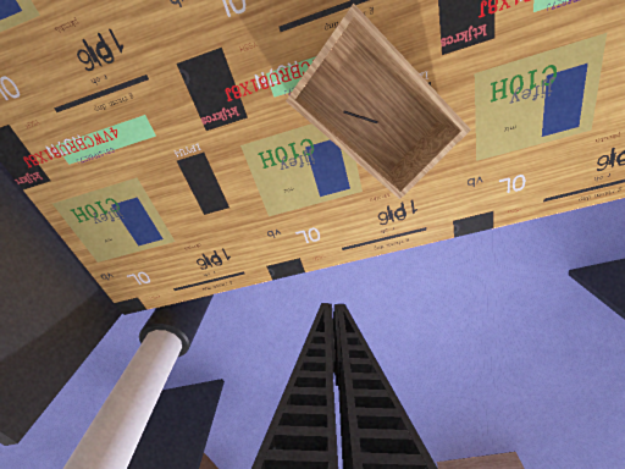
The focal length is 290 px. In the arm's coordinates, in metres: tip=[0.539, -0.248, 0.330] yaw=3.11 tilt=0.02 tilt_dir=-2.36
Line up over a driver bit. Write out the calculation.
Driver bit: pixel (360, 116)
Where the gripper would land: (320, 157)
Error right in the picture ~ 0.047 m
Error up in the picture ~ 0.053 m
Picture right, in the arm's axes = (cos(yaw), sin(yaw)) = (cos(3.11), sin(3.11)) = (-1.000, 0.032)
Picture up, in the arm's axes = (-sin(yaw), cos(yaw)) = (-0.032, -1.000)
Move = error right * picture right + error up * picture up = 0.047 * (-1.000, 0.032) + 0.053 * (-0.032, -1.000) = (-0.049, -0.051) m
Target = tip + move = (0.539, -0.248) + (-0.049, -0.051) = (0.490, -0.299) m
Length of the move = sqrt((-0.049)**2 + (-0.051)**2) = 0.071 m
Already lined up (within 0.02 m)? 0.071 >= 0.02, so no
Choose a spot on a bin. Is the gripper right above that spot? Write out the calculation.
Bin: pixel (379, 99)
Where the gripper would land: (320, 157)
Error right in the picture ~ 0.067 m
Error up in the picture ~ 0.072 m
Picture right, in the arm's axes = (cos(yaw), sin(yaw)) = (cos(3.11), sin(3.11)) = (-1.000, 0.032)
Picture up, in the arm's axes = (-sin(yaw), cos(yaw)) = (-0.032, -1.000)
Move = error right * picture right + error up * picture up = 0.067 * (-1.000, 0.032) + 0.072 * (-0.032, -1.000) = (-0.069, -0.070) m
Target = tip + move = (0.539, -0.248) + (-0.069, -0.070) = (0.470, -0.318) m
Length of the move = sqrt((-0.069)**2 + (-0.070)**2) = 0.098 m
Lined up (within 0.02 m)? 0.098 >= 0.02, so no
